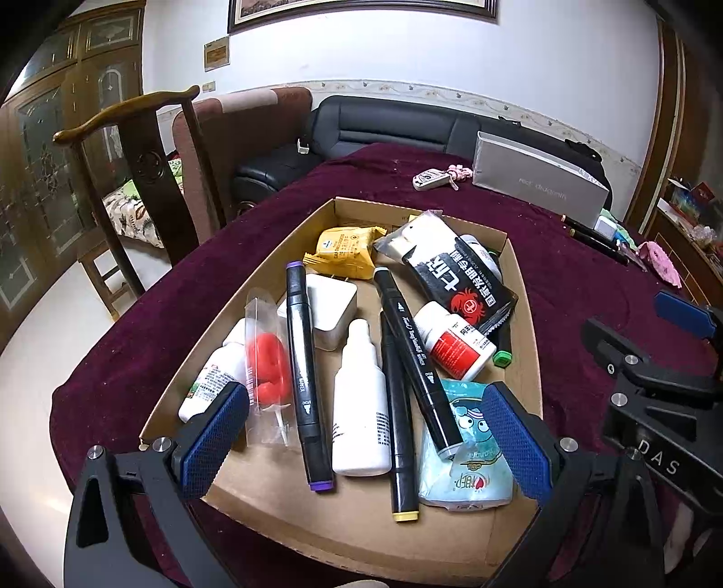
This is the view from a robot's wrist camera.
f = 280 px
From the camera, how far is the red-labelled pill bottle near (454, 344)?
About 16.4 cm.

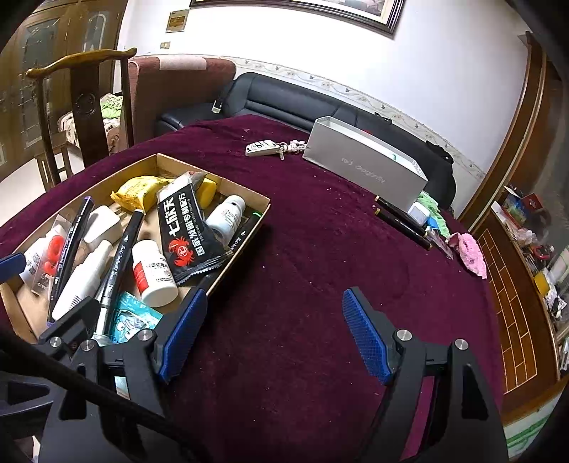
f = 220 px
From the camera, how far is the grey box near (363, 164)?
About 43.3 cm.

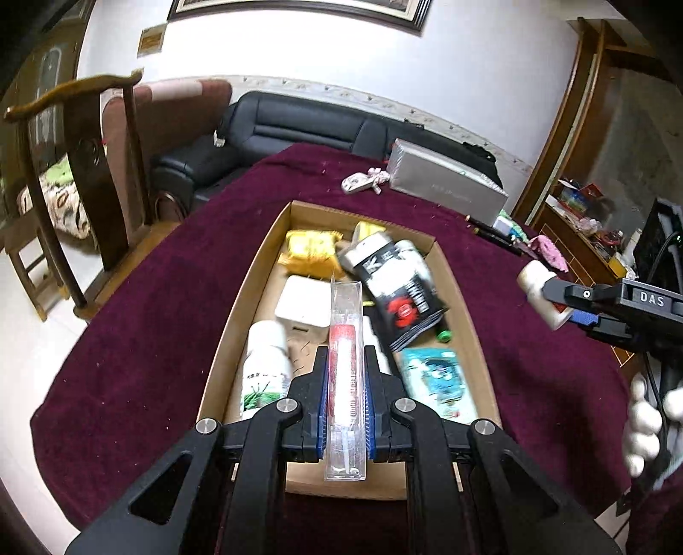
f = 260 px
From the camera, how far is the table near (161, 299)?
About 19.1 cm.

